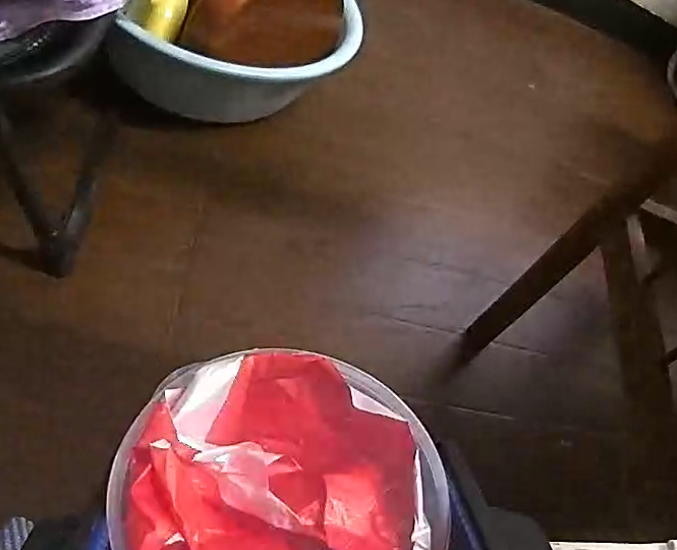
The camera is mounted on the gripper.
What is the direct line distance between the surface at 524,294 and the surface at 656,46 (m)? Return JSON.
Answer: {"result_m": 1.190}
Estimate the camera's range to the surface at 657,534. In m, please. Return JSON.
Answer: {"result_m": 0.390}
What's the distance from my viewpoint to the surface at 462,353 (m)? Return JSON.
Answer: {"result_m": 0.776}
